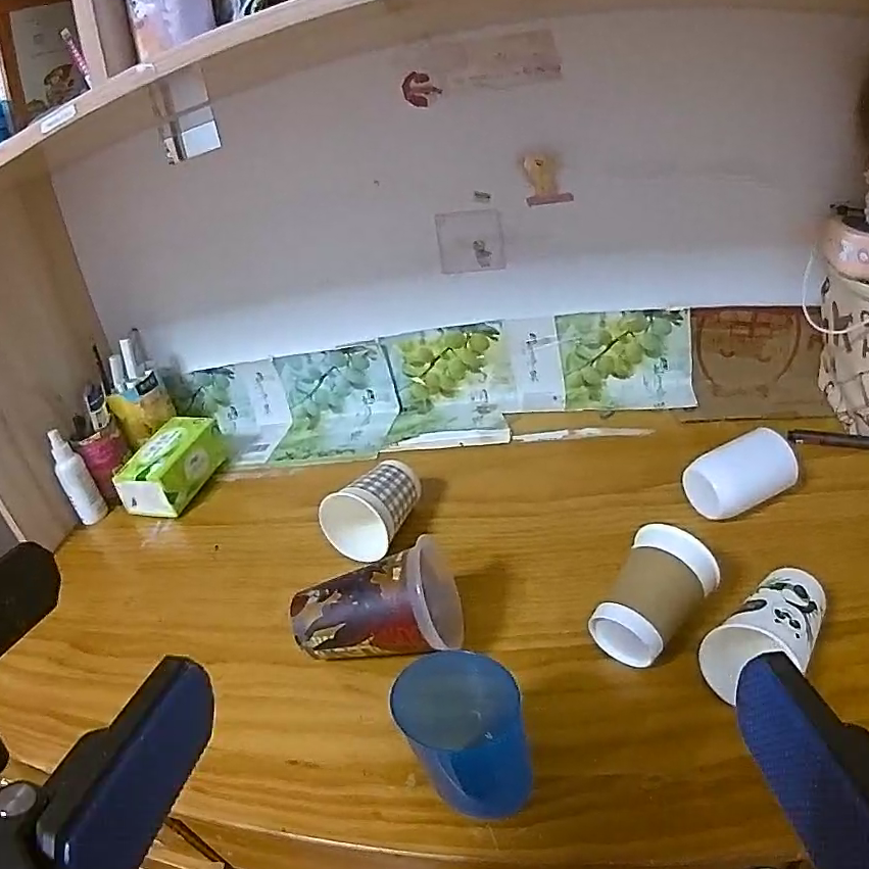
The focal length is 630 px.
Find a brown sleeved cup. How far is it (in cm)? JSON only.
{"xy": [658, 596], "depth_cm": 39.9}
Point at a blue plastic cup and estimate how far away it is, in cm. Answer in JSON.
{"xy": [466, 732], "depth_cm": 29.0}
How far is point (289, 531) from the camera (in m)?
0.625
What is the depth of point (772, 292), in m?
0.634
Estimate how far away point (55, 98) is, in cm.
50.5
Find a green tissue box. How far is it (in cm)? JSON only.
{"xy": [170, 464], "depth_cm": 66.8}
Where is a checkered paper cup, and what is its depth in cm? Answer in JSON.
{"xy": [369, 510], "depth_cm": 53.4}
